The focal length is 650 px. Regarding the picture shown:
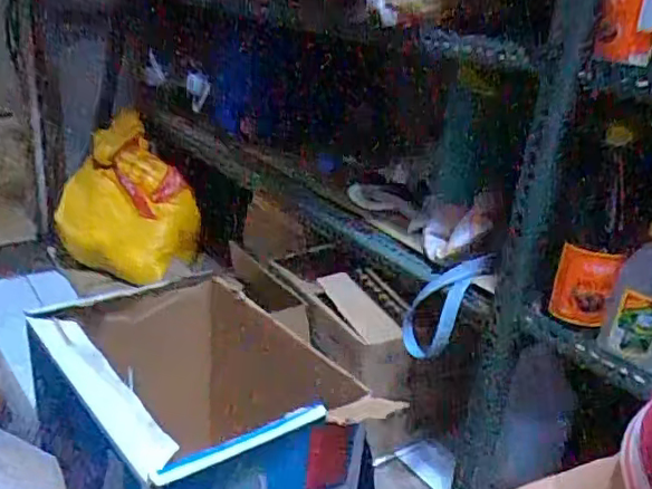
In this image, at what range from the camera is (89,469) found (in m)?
0.616

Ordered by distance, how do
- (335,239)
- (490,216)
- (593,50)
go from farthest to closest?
(335,239), (490,216), (593,50)

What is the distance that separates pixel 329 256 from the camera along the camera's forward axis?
3.894ft

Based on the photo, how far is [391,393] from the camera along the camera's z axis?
1119 millimetres

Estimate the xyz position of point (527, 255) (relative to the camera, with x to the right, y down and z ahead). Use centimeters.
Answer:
(27.3, 1.4, 87.6)

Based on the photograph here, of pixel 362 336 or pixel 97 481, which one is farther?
pixel 362 336

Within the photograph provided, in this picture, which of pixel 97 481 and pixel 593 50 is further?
pixel 593 50

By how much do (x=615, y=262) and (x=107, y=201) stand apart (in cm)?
125.3

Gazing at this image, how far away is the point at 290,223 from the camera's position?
120.6 centimetres

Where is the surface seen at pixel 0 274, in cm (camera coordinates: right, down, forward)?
(-80.4, 7.3, 160.0)

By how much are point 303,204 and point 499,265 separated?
1.307 feet

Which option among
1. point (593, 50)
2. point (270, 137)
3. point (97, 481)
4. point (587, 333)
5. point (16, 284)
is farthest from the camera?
point (16, 284)

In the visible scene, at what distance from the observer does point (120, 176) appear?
1618mm

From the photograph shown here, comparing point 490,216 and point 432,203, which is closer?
point 490,216

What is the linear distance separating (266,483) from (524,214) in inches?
18.38

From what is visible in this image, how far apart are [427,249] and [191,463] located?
53.5cm

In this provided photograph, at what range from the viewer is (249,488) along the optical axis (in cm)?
67.2

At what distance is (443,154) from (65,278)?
1010 mm

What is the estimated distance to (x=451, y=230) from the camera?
0.983m

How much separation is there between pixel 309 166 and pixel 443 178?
0.233 meters

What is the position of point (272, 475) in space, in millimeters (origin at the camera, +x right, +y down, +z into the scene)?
(-56, 243, 684)

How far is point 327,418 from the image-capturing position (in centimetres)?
66.9

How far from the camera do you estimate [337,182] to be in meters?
1.134
